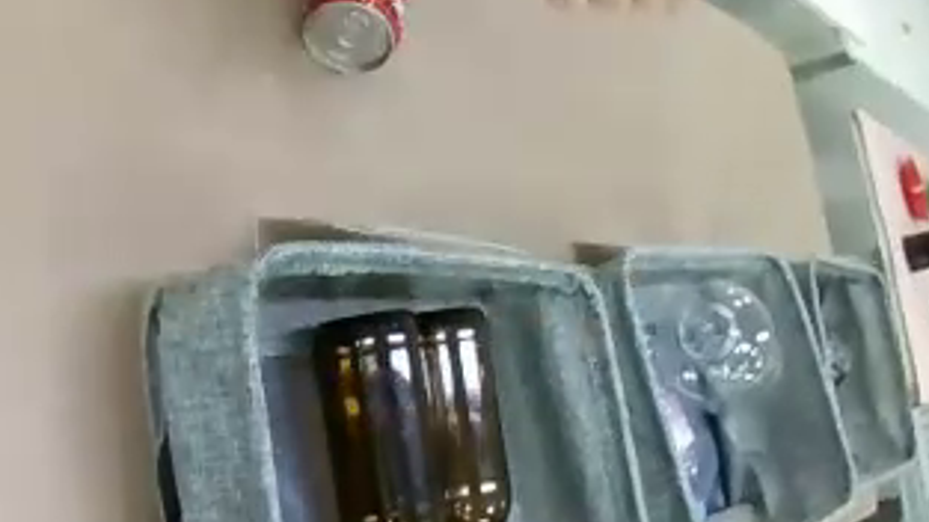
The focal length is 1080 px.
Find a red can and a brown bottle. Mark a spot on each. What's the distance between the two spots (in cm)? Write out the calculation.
Red can: pixel (351, 28), depth ~ 58.7 cm
Brown bottle: pixel (369, 357), depth ~ 53.9 cm
Gap in the image plane ~ 18.3 cm
Depth gap = 58.7 - 53.9 = 4.8 cm
Straight-line distance = sqrt(gap in the image plane**2 + depth gap**2) = sqrt(18.3**2 + 4.8**2) = 18.9 cm
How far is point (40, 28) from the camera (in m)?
0.470
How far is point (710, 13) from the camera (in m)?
1.128
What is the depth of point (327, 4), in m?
0.580
